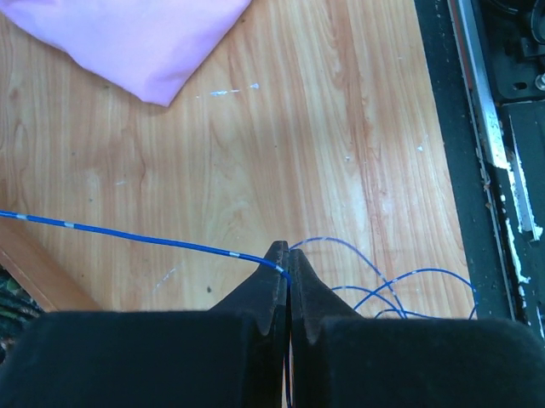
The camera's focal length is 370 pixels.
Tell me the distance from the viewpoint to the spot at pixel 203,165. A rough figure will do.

31 centimetres

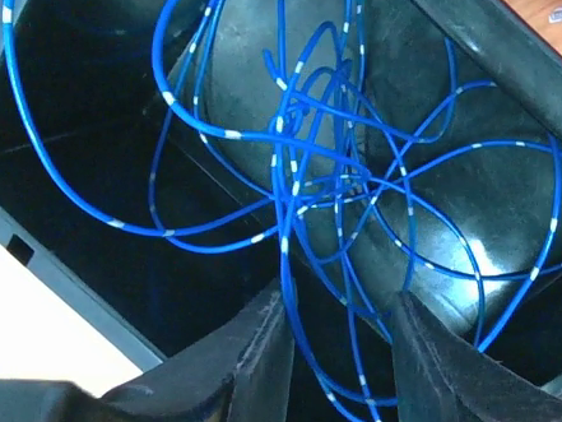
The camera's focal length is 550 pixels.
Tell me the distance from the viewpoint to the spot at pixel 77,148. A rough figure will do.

17 centimetres

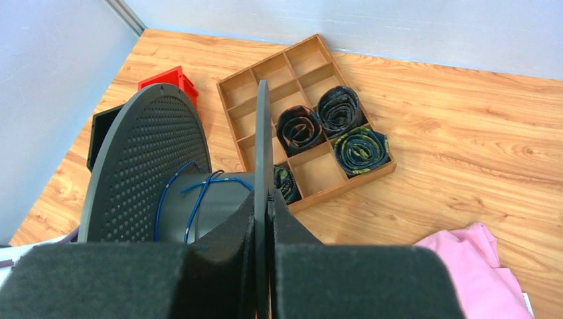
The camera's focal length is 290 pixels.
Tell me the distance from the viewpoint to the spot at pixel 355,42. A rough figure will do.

62 centimetres

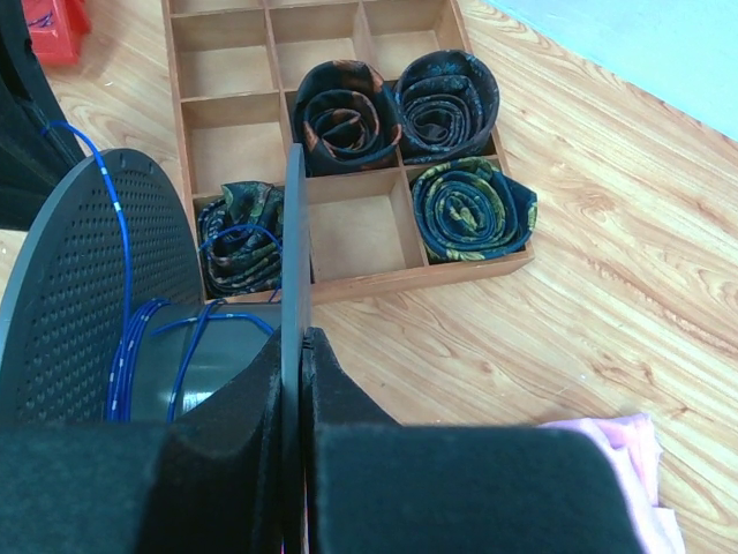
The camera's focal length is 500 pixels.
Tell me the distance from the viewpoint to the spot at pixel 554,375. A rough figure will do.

43 centimetres

